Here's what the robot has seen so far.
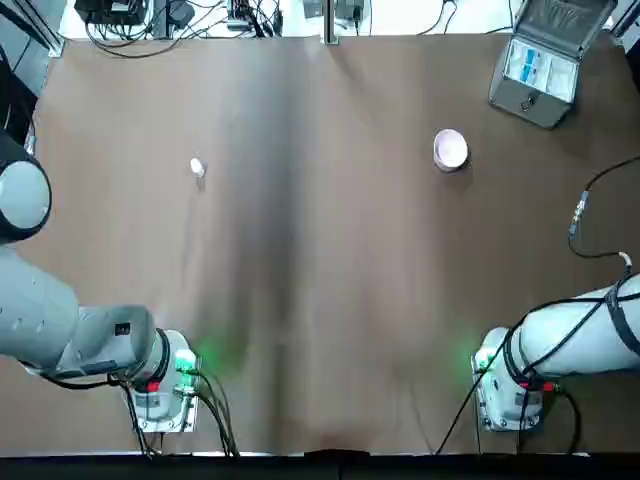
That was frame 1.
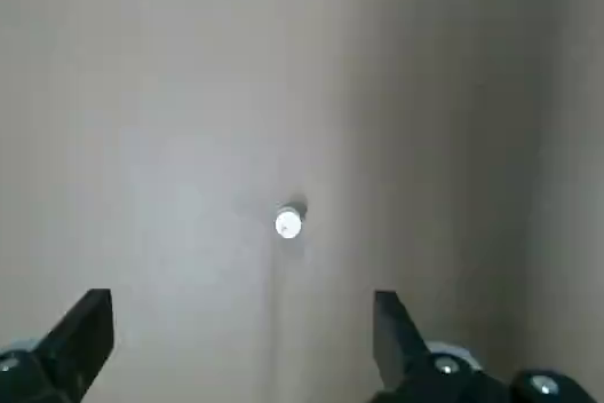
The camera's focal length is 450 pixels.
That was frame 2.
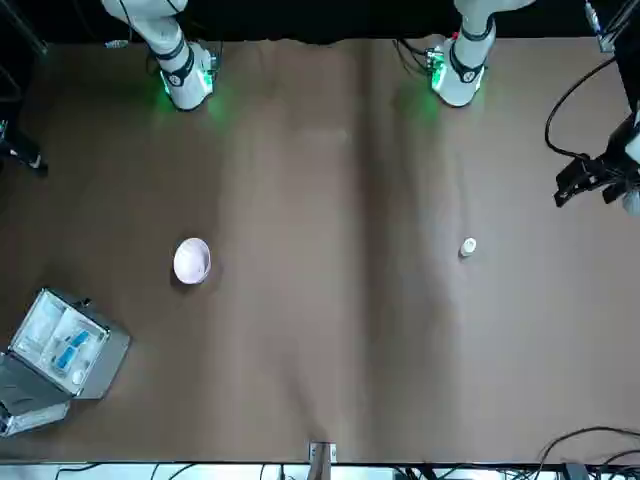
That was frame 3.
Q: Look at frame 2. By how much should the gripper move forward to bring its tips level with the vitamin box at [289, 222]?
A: 41.4 cm
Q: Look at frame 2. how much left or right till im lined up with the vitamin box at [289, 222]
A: right: 2.8 cm
